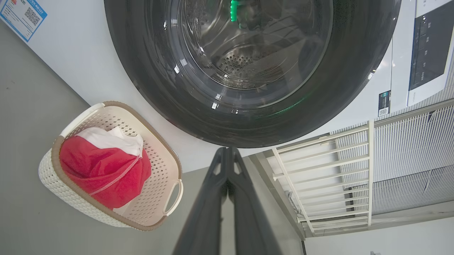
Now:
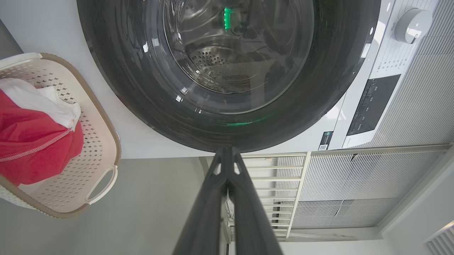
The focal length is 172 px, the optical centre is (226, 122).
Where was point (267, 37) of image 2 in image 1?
[283, 18]
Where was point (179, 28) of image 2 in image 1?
[200, 44]
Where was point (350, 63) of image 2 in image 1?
[386, 10]
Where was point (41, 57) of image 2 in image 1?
[104, 105]
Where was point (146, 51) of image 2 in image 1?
[178, 72]
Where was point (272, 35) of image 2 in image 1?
[288, 15]
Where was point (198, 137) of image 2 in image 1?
[245, 136]
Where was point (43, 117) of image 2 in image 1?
[117, 151]
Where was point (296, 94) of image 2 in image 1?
[333, 63]
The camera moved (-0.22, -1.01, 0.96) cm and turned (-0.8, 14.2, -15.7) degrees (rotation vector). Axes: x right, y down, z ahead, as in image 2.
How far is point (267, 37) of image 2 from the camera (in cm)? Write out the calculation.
Same point in image 1: (283, 18)
Lens distortion: small
With the camera's turn undone = (283, 18) rotated by (0.8, -14.2, 15.7) degrees = (264, 34)
Disparity in x = 264 − 267 = -3 px, too small to triangulate
Depth by eye ≈ 31.9 cm
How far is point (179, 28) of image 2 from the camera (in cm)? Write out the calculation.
Same point in image 1: (200, 44)
Lens distortion: small
With the camera's turn undone = (200, 44) rotated by (0.8, -14.2, 15.7) degrees = (179, 26)
Disparity in y = 26 − 28 = -2 px, too small to triangulate
Depth by eye ≈ 33.5 cm
